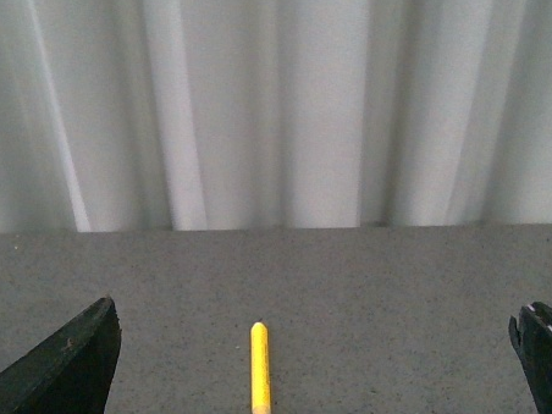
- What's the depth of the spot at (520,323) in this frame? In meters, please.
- It's about 0.100 m away.
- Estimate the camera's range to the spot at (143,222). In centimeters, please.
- It's about 69.5 cm away.
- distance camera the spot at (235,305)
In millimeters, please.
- Somewhere near 515 mm.
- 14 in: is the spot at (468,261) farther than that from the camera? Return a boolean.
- True
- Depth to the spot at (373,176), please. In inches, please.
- Estimated at 26.2 in.
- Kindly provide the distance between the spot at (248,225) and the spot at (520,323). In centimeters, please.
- Straight line: 60.1 cm.
